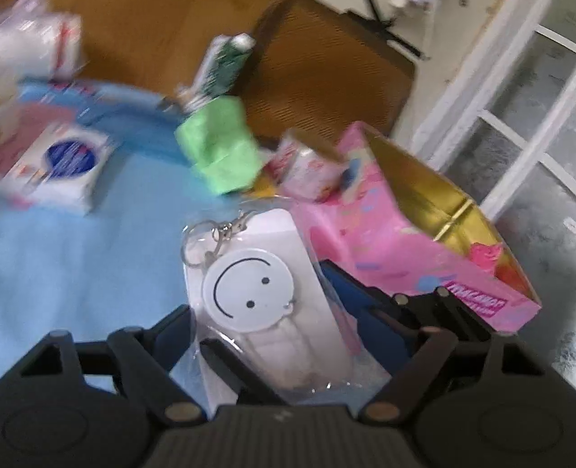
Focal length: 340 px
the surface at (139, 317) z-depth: 6.8 in
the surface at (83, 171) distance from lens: 8.4 in
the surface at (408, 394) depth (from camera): 2.5 in
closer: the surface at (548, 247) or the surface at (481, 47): The surface at (548, 247)
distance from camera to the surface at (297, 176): 14.4 in
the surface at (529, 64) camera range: 21.2 in
